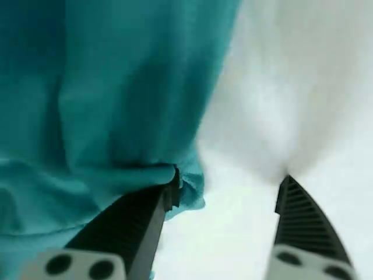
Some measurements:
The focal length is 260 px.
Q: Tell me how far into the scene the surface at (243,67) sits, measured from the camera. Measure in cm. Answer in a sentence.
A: The camera's distance to the surface at (243,67) comes out to 9.4 centimeters.
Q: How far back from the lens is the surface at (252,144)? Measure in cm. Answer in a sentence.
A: The surface at (252,144) sits 11.3 centimeters from the camera.
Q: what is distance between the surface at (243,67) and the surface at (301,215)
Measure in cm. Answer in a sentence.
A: The distance from the surface at (243,67) to the surface at (301,215) is 5.7 centimeters.
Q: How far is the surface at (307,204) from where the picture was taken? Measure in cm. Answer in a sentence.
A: The surface at (307,204) lies at roughly 10.2 centimeters from the camera.
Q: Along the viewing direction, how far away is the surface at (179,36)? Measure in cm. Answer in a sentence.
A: From where the picture was taken, the surface at (179,36) is about 8.9 centimeters away.
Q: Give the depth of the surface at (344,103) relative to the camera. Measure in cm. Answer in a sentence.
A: The distance between the lens and the surface at (344,103) is 9.4 centimeters.
